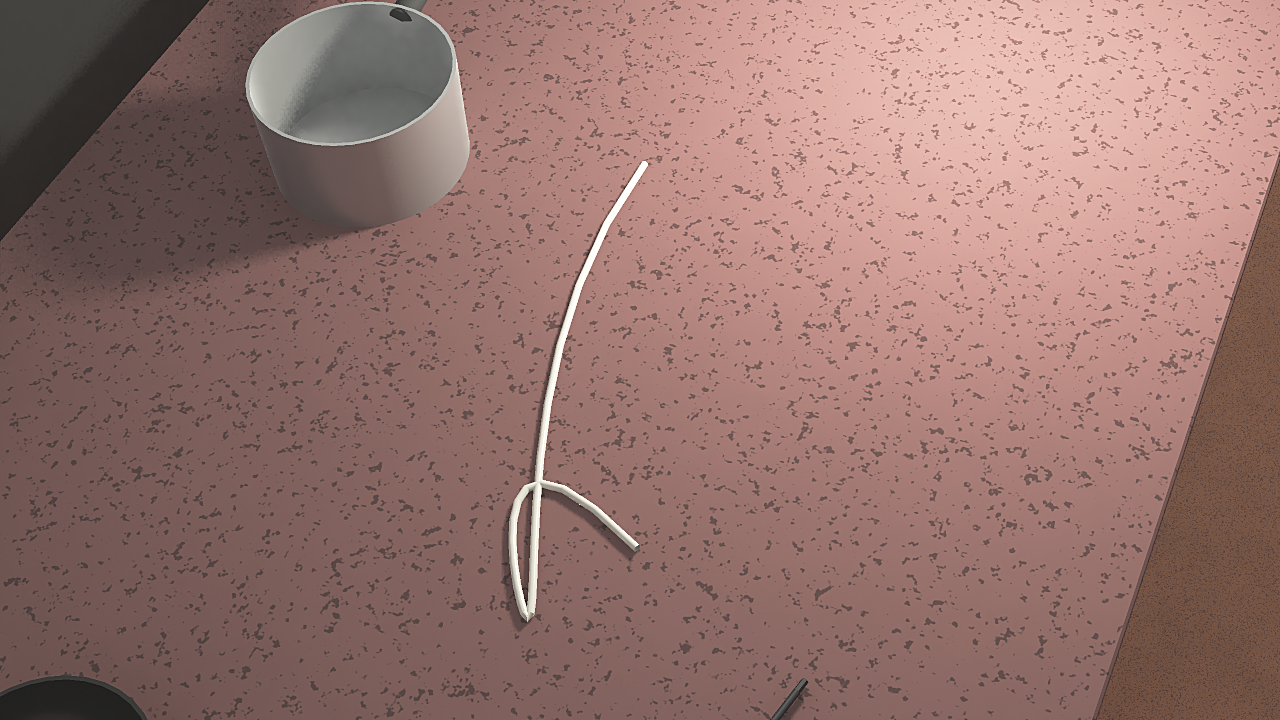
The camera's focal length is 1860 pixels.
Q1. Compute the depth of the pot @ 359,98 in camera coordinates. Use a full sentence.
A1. The pot @ 359,98 appears at a camera distance of 5 ft.

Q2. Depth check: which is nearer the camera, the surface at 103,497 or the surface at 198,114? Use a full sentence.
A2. The nearer to the camera, of the surface at 103,497 and the surface at 198,114, is the surface at 103,497.

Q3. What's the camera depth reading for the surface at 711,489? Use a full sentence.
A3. From the lens, the surface at 711,489 is about 4 ft away.

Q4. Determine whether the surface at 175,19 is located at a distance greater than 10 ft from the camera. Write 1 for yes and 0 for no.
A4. 0

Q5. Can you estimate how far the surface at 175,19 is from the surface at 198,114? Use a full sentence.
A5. The 3D distance between the surface at 198,114 and the surface at 175,19 comes to 1 ft.

